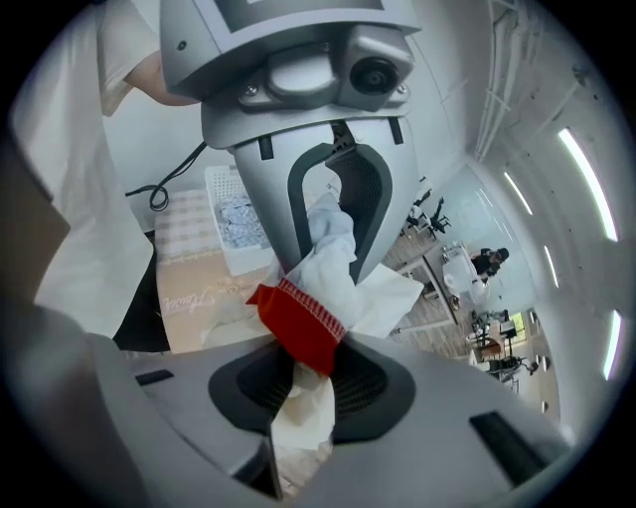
How far away does the spot at x=429, y=176 sit from the point where this was shot?
[1] 2.94 m
[2] 1.70 m
1

Tell me how far into the scene the spot at x=412, y=243 sits, measured from the camera.
[1] 4.74 m
[2] 1.73 m
[3] 7.85 m
[4] 2.87 m
4

Which is further off, the spot at x=206, y=242 or the spot at x=251, y=143?
[1] the spot at x=206, y=242
[2] the spot at x=251, y=143
1

What's the camera's distance to the spot at x=299, y=158?
[1] 0.14 m
[2] 0.09 m
2

which one closer to camera, the spot at x=298, y=237 or the spot at x=411, y=332?
[1] the spot at x=411, y=332
[2] the spot at x=298, y=237
2

